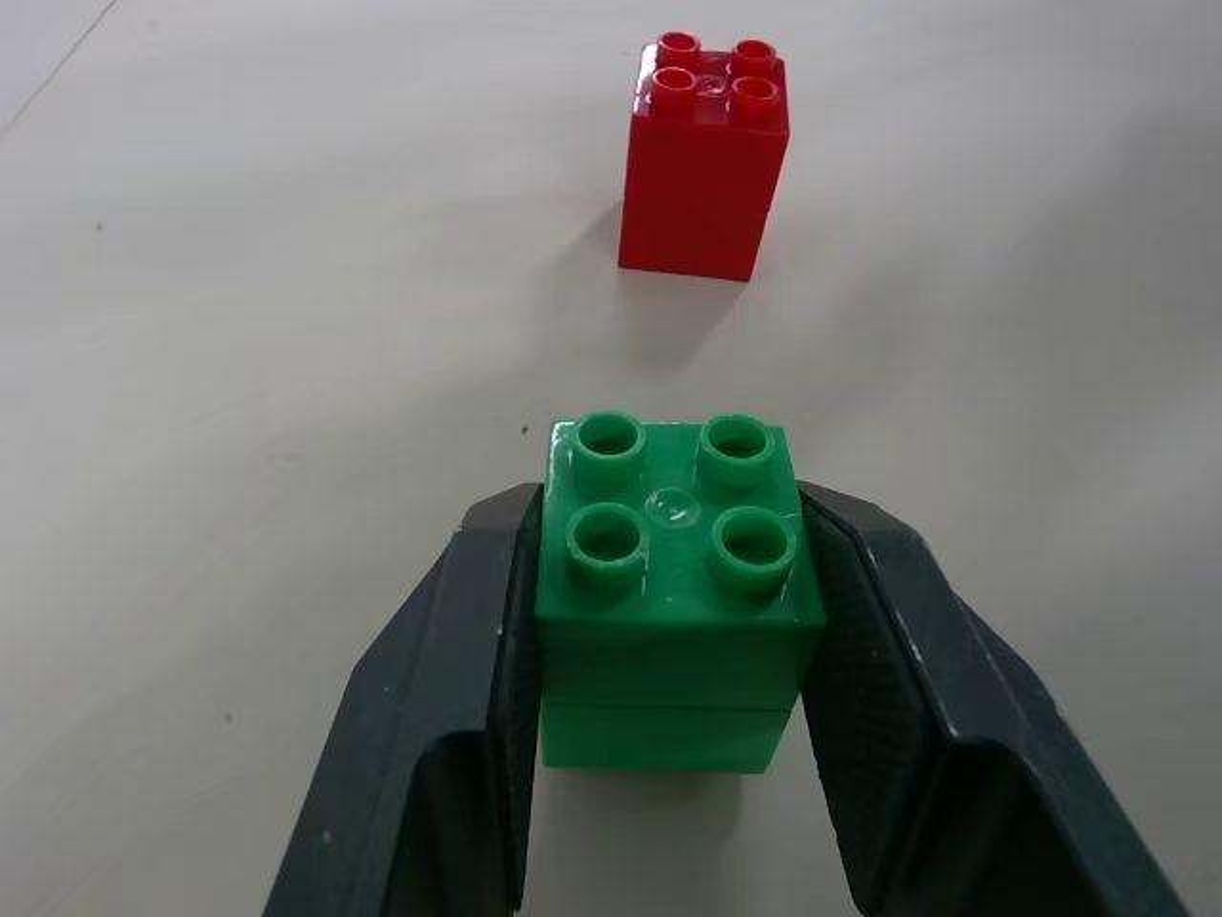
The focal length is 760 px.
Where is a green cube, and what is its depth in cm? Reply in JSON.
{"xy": [673, 583], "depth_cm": 8.1}
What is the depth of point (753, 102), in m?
0.154
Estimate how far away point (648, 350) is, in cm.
16.7
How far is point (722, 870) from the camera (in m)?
0.091
